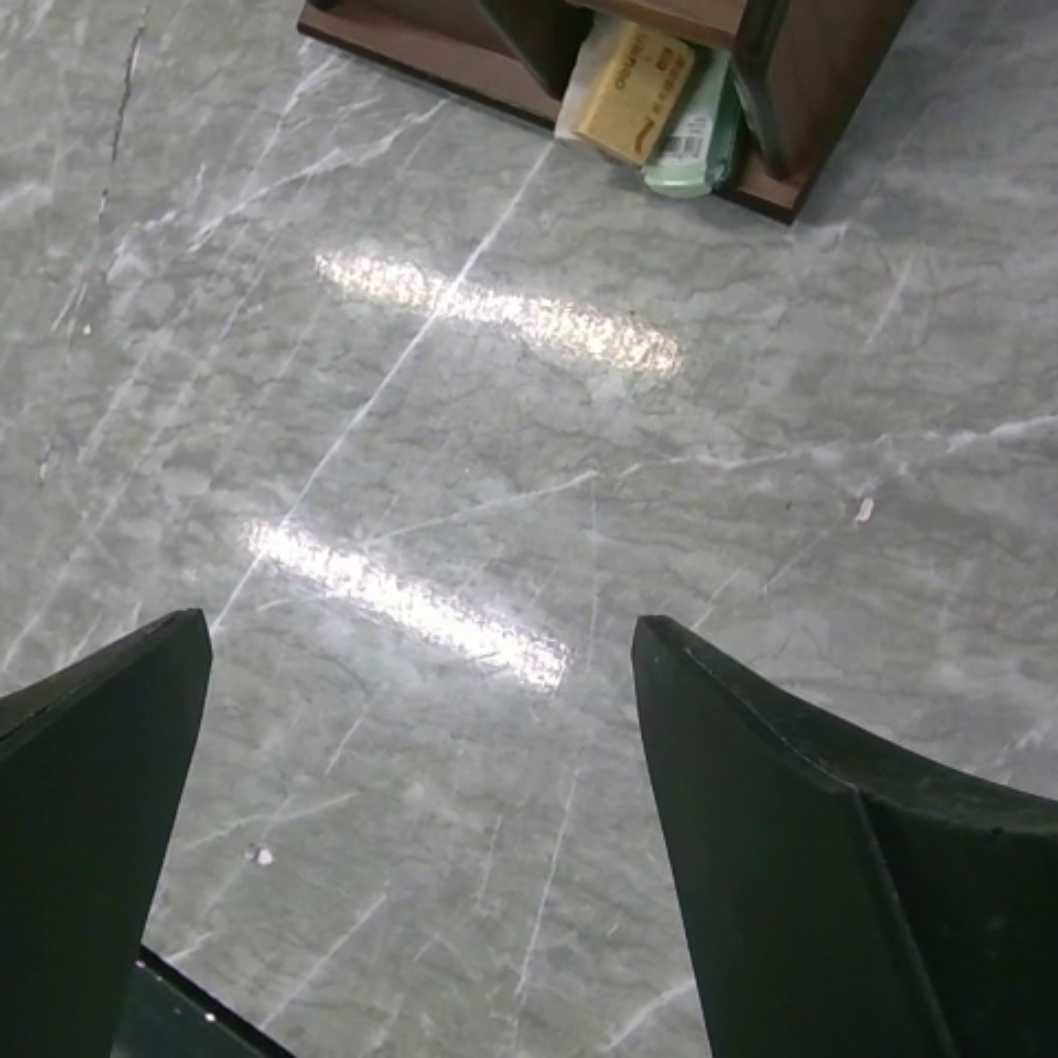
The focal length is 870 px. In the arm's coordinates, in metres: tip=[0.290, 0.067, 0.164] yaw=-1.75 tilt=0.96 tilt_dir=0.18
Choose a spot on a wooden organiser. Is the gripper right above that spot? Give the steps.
Wooden organiser: at (810, 56)
Where the gripper would land: (642, 579)
Offset right in the picture ≈ 0.057 m
Offset up in the picture ≈ 0.128 m
Picture right, in the arm's axes = (cos(yaw), sin(yaw)) = (cos(-1.75), sin(-1.75)) = (-0.178, -0.984)
Picture up, in the arm's axes = (-sin(yaw), cos(yaw)) = (0.984, -0.178)
Move = offset right * picture right + offset up * picture up = 0.057 * (-0.178, -0.984) + 0.128 * (0.984, -0.178) = (0.116, -0.079) m
New position = tip + move = (0.290, 0.067) + (0.116, -0.079) = (0.406, -0.012) m
Distance to move = sqrt(0.116^2 + (-0.079)^2) = 0.140 m
Lined up (within 0.02 m)? 0.140 >= 0.02, so no
